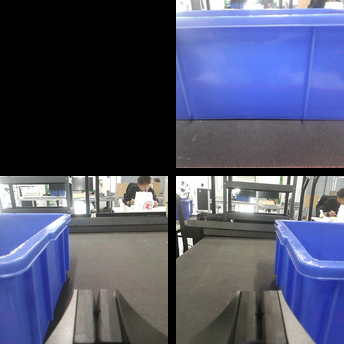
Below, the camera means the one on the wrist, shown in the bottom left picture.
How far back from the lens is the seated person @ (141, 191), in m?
Around 2.24 m.

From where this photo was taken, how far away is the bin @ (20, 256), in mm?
It's roughly 173 mm from the lens.

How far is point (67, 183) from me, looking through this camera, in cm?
Looks like 150 cm.

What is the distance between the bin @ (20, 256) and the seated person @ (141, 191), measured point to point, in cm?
That's roughly 240 cm.

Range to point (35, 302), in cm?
Depth: 22 cm.

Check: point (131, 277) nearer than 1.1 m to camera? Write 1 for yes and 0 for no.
1

